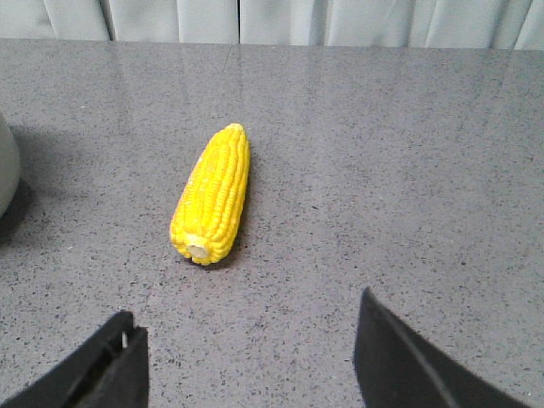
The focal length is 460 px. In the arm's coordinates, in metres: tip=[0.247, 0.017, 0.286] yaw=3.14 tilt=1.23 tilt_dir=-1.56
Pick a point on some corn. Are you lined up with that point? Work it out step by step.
Corn: pixel (212, 193)
Going straight down, the gripper lands: below the image
Error right in the image ≈ -0.030 m
Error up in the image ≈ 0.224 m
Image right, in the arm's axes = (cos(yaw), sin(yaw)) = (cos(3.14), sin(3.14)) = (-1.000, 0.002)
Image up, in the arm's axes = (-sin(yaw), cos(yaw)) = (-0.002, -1.000)
Move = error right × image right + error up × image up = -0.030 × (-1.000, 0.002) + 0.224 × (-0.002, -1.000) = (0.030, -0.224) m
New position = tip + move = (0.247, 0.017) + (0.030, -0.224) = (0.277, -0.207) m
Length of the move = √(0.030² + (-0.224)²) = 0.226 m
Lined up (within 0.02 m)? 0.226 ≥ 0.02, so no
